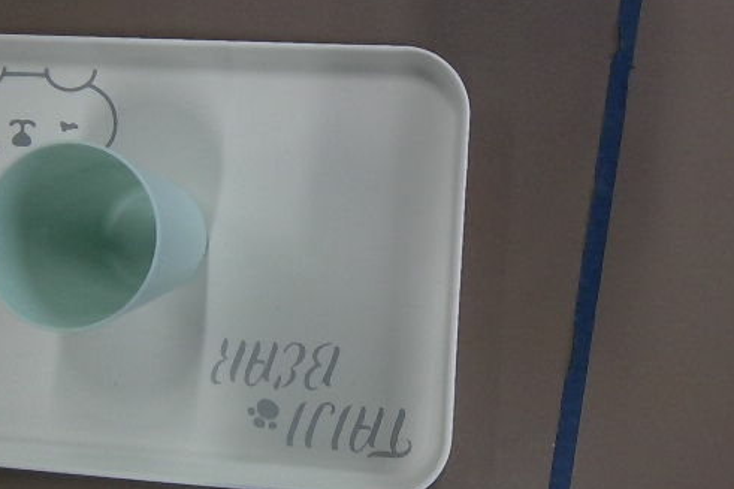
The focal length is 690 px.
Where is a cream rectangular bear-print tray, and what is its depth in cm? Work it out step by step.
Location: (293, 370)
Edges: (177, 482), (190, 41)
Size in the image = √((190 - 177)² + (482 - 41)²) = 441 px
True size ≈ 22.5 cm
Distance = focal length × true size / size in the image = 690 × 22.5 / 441 = 35.2 cm
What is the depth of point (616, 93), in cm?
34.0
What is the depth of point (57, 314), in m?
0.295
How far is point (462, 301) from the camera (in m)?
0.345
